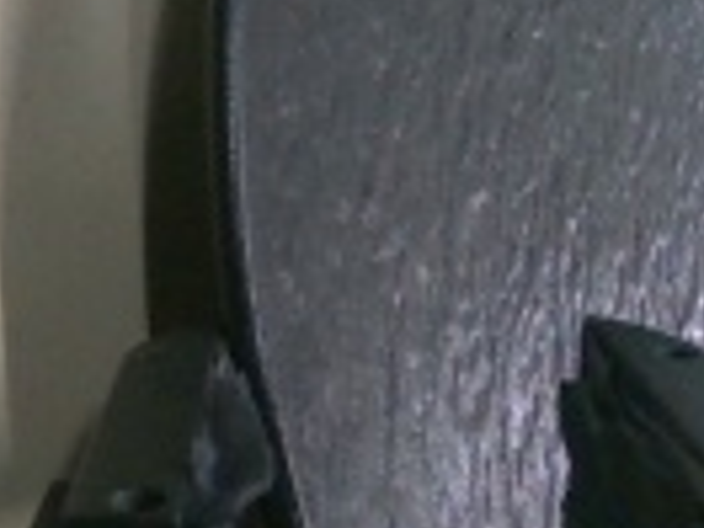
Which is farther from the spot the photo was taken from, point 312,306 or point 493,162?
point 493,162

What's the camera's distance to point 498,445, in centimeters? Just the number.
16.5

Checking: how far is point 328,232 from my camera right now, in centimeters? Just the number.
12.6

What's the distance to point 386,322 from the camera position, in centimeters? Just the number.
14.6

